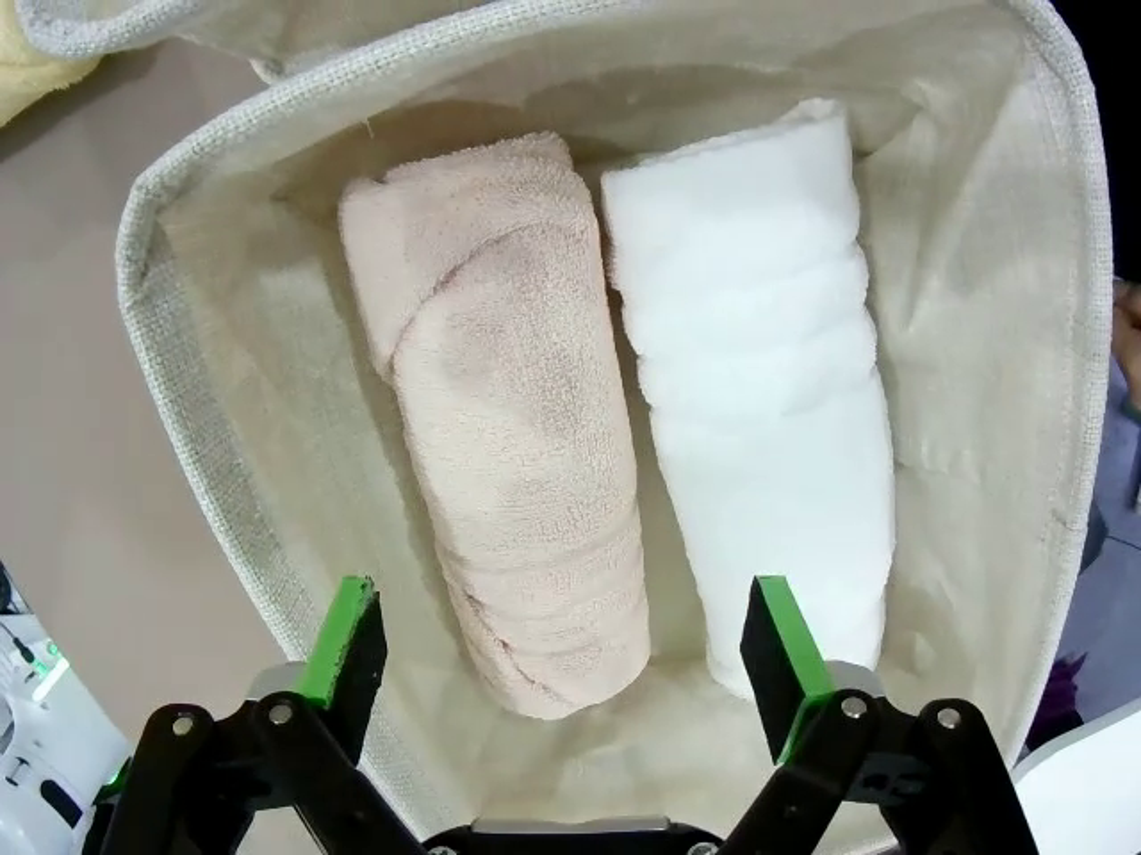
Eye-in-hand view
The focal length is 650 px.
Based on the image, is the pinkish cream towel near (508, 410) more than 30 mm across?
(A) Yes
(B) No
Answer: (A) Yes
I need the white towel near (758, 374) at the pinkish cream towel near (508, 410). Do I move it left or right in the picture?
(A) left
(B) right
Answer: (A) left
